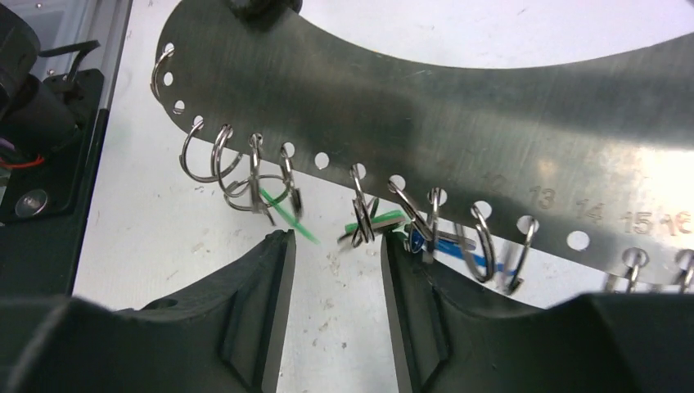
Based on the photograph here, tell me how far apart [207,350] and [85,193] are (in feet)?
1.223

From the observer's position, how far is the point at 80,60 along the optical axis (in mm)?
423

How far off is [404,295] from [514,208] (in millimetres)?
47

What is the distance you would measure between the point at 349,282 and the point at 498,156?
225 millimetres

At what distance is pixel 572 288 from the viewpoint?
27.3 cm

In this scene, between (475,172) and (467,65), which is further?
(467,65)

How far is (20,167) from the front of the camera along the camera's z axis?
1.183 ft

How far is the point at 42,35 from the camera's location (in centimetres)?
48.3

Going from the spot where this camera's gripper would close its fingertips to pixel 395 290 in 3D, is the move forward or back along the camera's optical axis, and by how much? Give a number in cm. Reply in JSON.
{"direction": "back", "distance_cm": 2.5}

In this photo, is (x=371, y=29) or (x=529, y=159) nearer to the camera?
(x=529, y=159)

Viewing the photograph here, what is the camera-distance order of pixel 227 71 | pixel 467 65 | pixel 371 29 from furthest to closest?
pixel 371 29, pixel 467 65, pixel 227 71

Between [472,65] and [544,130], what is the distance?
14.33 inches

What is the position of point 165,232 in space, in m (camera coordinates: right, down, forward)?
(-0.164, 0.033, 0.323)

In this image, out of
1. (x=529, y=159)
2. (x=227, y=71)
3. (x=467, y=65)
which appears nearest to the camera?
(x=529, y=159)

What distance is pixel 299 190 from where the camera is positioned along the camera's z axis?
0.312m

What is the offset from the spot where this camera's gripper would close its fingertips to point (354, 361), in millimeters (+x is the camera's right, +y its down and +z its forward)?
(11, 103, 110)

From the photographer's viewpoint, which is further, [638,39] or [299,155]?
[638,39]

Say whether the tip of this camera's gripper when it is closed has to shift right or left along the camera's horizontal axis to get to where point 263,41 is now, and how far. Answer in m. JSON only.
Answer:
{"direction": "left", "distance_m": 0.019}

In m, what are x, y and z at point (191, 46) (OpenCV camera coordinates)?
(-0.043, -0.043, 0.100)

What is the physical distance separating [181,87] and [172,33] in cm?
1.5

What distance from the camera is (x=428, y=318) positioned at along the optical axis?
3.30 inches

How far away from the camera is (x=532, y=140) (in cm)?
7.8

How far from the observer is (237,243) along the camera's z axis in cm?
31.3

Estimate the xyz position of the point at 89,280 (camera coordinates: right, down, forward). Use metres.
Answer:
(-0.222, 0.073, 0.305)

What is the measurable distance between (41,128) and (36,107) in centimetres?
2.2

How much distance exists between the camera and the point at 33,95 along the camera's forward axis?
330mm

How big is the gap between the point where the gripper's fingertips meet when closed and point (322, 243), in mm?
160
